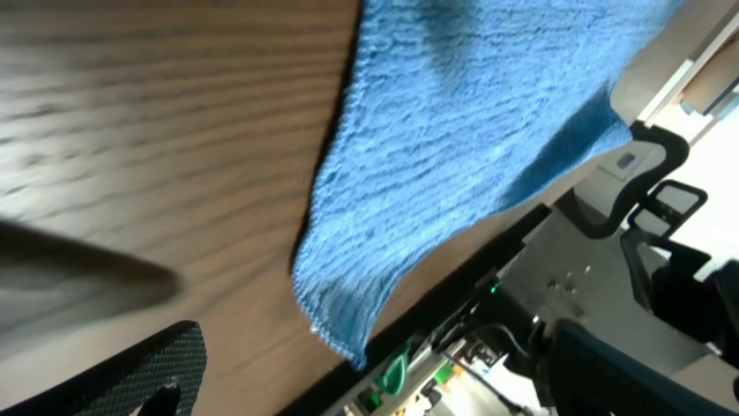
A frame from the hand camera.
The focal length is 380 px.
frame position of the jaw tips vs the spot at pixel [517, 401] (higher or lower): higher
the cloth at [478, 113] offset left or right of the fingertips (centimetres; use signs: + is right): 4.3
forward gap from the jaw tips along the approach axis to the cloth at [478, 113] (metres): 0.081
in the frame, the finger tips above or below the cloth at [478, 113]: below
